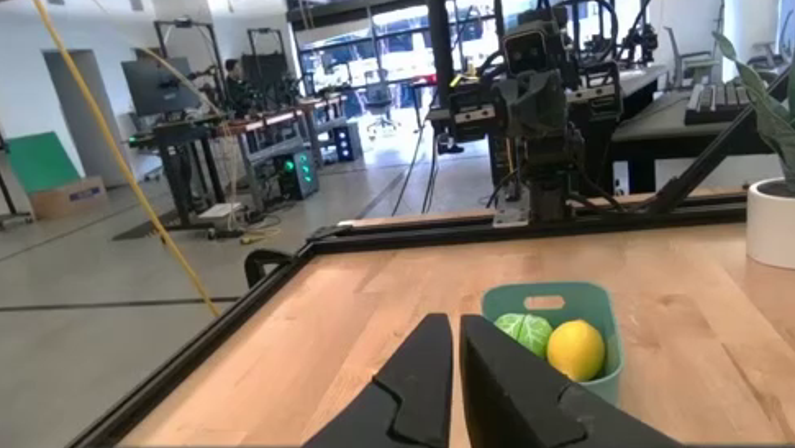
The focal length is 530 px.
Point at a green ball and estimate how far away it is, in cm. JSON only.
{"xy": [526, 327], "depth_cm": 43.7}
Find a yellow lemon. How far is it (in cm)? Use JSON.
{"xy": [577, 345], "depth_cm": 40.4}
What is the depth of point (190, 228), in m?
4.865
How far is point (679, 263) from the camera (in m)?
0.603
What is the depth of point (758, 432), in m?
0.340
